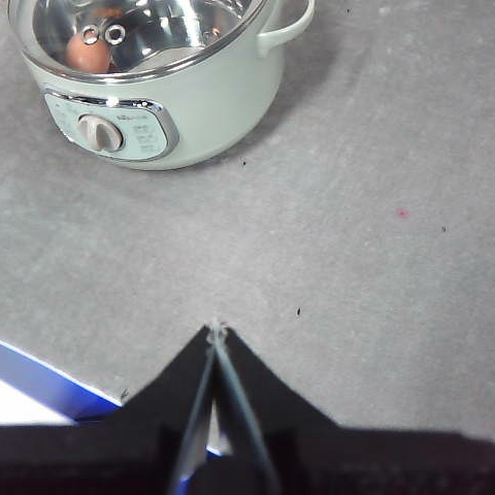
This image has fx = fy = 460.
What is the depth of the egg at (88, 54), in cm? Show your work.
True size ≈ 4.4 cm
Opposite edges: (66, 48), (109, 60)
Size in the image = √((109 − 66)² + (60 − 48)²) = 45 px
Distance from the camera = focal length × true size / size in the image = 460 × 4.4 / 45 = 45.0 cm
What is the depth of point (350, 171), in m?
0.445
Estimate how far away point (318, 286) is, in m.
0.400
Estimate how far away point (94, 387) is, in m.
0.388
